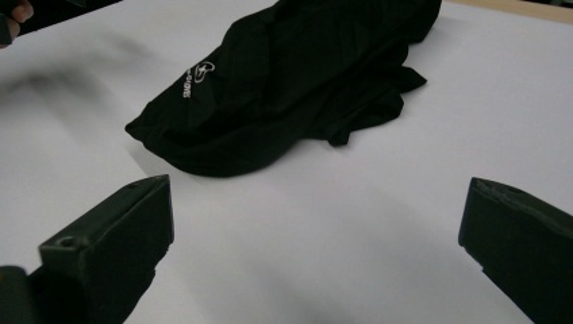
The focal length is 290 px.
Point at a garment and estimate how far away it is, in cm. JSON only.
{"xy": [297, 87], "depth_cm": 21.0}
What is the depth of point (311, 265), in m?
0.163
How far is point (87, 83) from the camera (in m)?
0.323
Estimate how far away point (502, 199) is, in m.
0.075
